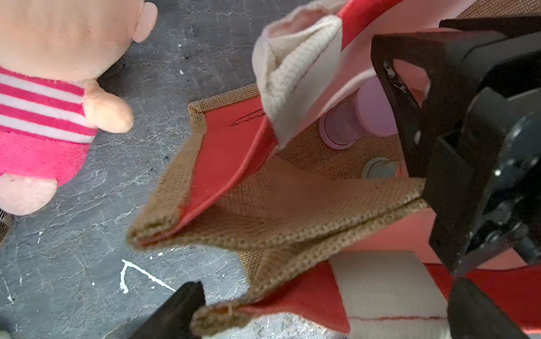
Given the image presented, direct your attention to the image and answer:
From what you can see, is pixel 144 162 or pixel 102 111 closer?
pixel 102 111

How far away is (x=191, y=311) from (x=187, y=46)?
25.6cm

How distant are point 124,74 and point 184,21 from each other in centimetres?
7.0

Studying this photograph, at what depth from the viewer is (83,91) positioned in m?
0.253

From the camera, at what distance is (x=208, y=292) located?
1.018 feet

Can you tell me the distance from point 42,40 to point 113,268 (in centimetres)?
17.2

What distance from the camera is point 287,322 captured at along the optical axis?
32.0 centimetres

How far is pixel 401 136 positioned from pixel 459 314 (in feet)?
0.202

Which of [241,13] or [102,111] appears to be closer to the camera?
[102,111]

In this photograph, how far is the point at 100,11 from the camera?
0.748 ft

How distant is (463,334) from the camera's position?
0.086 m

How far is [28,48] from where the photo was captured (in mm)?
220

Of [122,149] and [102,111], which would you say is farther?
[122,149]

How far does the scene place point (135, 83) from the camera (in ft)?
0.988

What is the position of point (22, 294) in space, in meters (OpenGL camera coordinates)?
(-0.183, -0.086, -0.295)

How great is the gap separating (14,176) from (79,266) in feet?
0.300

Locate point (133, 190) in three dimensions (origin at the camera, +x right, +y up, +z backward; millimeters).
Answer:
(-113, -14, -303)

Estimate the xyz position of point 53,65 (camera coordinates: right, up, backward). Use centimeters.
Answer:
(-14.0, 6.6, -23.1)

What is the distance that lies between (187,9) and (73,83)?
0.119 m

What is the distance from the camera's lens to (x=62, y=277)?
29.8cm

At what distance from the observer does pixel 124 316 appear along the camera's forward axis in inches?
11.94
